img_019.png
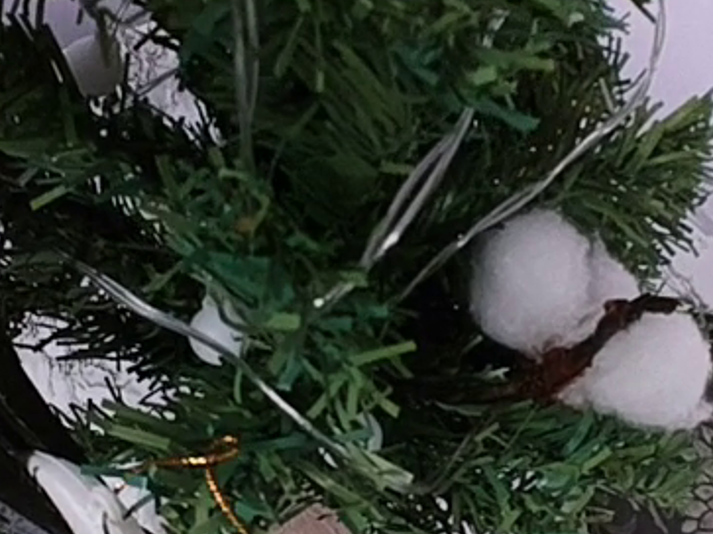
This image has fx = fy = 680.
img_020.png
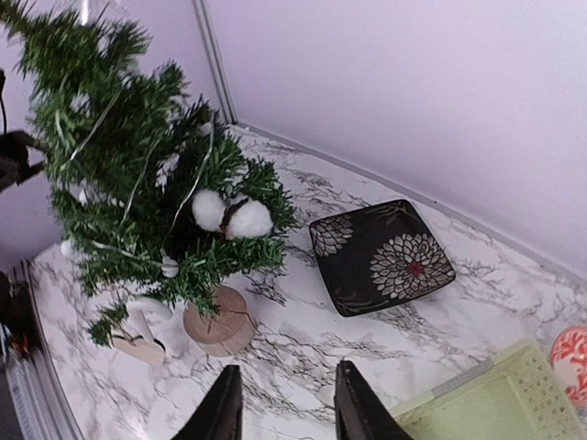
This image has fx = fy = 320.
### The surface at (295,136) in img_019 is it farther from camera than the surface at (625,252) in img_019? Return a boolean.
False

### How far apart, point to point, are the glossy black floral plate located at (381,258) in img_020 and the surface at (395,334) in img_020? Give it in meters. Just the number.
0.129

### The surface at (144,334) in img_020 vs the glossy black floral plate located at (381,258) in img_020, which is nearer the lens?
surface at (144,334) in img_020

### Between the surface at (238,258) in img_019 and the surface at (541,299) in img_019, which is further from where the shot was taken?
surface at (541,299) in img_019

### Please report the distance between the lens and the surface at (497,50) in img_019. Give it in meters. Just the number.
0.090

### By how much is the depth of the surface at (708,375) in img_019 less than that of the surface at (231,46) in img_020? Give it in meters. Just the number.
0.593

